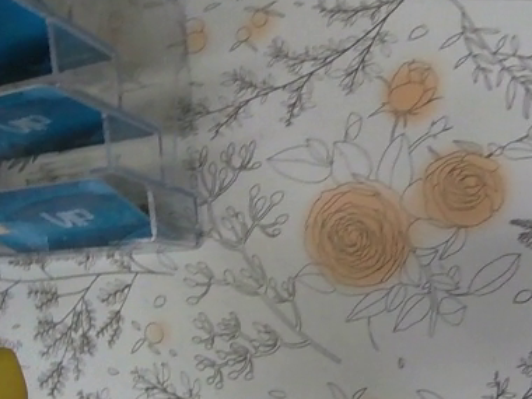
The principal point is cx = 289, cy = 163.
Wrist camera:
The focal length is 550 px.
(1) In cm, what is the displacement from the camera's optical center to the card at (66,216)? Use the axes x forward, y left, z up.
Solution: (21.0, 8.6, -2.0)
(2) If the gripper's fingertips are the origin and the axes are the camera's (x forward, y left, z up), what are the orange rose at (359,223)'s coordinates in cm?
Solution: (10.7, -2.4, 1.4)
